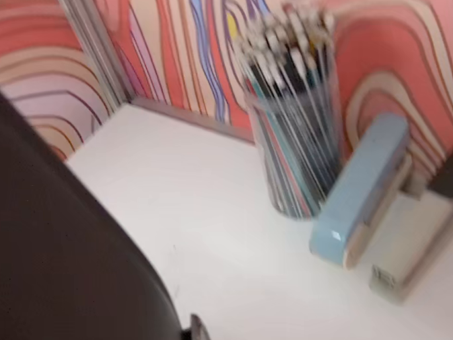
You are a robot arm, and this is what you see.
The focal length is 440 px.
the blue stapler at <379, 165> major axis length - 15.1 cm
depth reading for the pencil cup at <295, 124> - 40.2 cm
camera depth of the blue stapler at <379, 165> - 42.4 cm
